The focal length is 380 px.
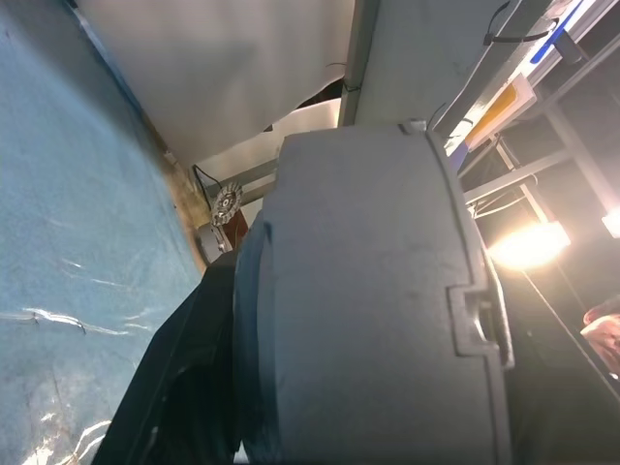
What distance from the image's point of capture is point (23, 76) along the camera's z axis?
29.7 cm

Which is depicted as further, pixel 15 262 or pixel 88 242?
pixel 88 242

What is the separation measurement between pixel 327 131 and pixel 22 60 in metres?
0.35

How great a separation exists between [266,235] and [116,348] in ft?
0.75

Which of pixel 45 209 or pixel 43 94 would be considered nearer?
pixel 45 209

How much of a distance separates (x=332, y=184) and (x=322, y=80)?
83.8cm

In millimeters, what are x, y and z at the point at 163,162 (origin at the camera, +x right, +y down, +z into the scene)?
(-277, -135, 714)

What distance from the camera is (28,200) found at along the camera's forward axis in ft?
0.74

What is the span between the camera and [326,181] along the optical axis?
68 mm

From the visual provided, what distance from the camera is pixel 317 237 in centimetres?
6.3

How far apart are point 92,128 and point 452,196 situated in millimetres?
432

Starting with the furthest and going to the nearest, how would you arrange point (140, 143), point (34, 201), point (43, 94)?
point (140, 143)
point (43, 94)
point (34, 201)

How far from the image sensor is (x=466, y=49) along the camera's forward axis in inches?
13.52

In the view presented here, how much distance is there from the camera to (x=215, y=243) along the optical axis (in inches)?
27.90

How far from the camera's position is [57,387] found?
0.584 feet

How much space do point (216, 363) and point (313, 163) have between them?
3.9 centimetres

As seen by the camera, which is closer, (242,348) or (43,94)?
(242,348)

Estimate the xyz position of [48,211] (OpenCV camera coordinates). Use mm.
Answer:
(-166, -14, 240)

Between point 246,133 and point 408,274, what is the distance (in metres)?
0.88

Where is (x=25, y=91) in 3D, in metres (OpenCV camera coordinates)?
(-0.218, -0.109, 0.288)

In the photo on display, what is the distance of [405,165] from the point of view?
0.07 metres

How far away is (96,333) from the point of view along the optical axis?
0.23 meters

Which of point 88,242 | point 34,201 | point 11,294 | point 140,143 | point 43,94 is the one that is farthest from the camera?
point 140,143
